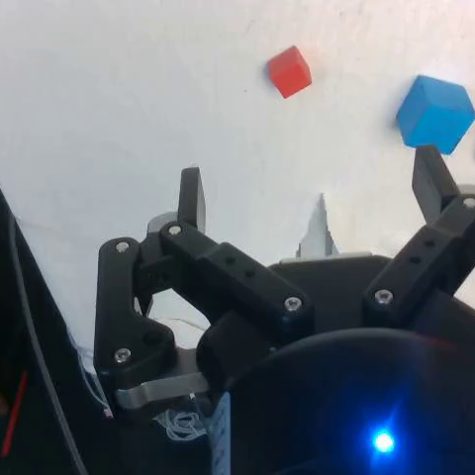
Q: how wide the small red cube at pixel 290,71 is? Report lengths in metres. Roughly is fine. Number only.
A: 0.04
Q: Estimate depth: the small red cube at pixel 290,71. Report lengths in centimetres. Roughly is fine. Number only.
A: 55
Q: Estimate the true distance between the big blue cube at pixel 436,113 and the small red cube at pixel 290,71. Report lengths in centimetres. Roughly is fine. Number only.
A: 14
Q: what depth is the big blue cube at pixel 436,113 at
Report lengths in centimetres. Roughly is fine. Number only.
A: 55
